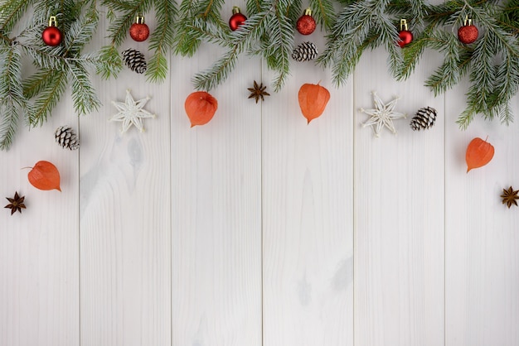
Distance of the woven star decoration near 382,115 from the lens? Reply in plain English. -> The z-distance from the camera to the woven star decoration near 382,115 is 66.4 centimeters.
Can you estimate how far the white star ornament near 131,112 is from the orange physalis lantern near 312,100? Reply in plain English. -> The straight-line distance between the orange physalis lantern near 312,100 and the white star ornament near 131,112 is 23.3 centimeters.
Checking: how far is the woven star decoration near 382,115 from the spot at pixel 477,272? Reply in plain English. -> The spot at pixel 477,272 lies at a distance from the woven star decoration near 382,115 of about 24.7 centimeters.
